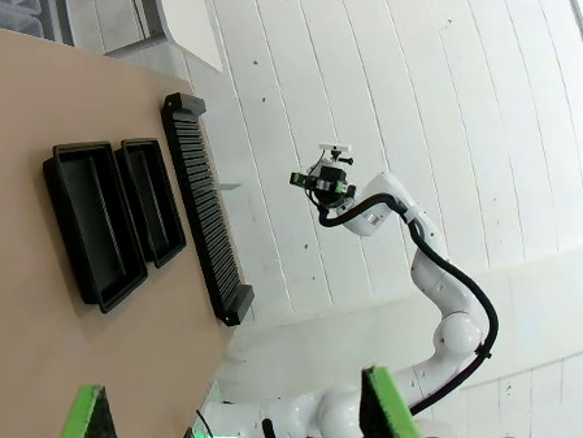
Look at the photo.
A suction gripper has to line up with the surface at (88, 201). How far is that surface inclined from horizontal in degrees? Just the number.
0

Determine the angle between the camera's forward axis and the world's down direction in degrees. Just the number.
83

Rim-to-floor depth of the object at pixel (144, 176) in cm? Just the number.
2.1

